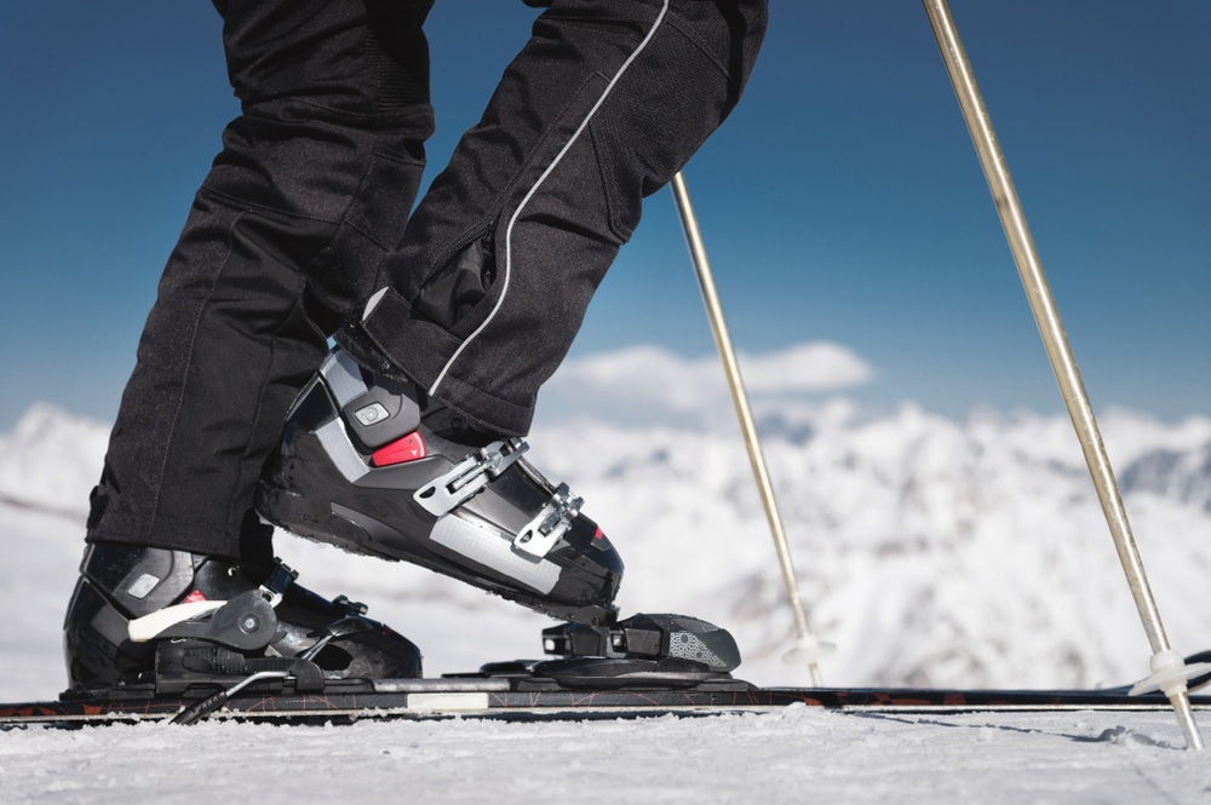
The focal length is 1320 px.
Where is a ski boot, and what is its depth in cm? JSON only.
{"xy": [431, 496], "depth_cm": 99.0}
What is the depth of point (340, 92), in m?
1.085
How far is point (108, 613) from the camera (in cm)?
100.5
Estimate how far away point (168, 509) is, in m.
1.022
